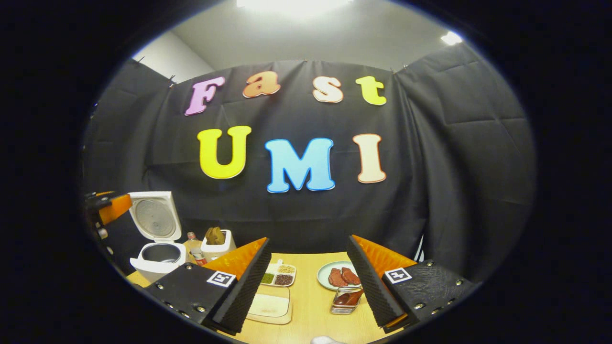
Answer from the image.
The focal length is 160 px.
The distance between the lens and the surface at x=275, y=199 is 29 in.
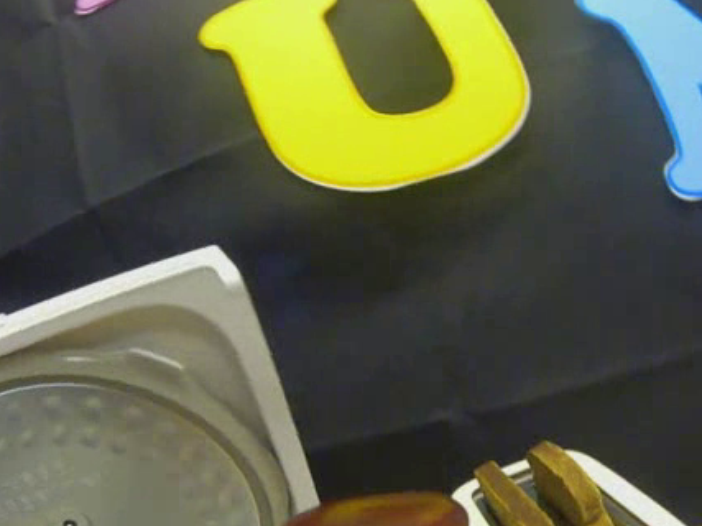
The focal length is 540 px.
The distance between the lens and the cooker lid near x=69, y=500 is 7 in.
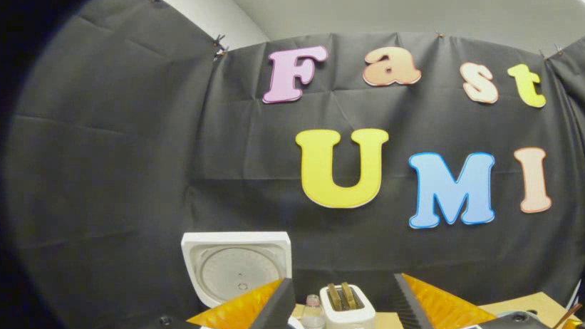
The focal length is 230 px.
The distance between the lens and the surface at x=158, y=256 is 31 in.
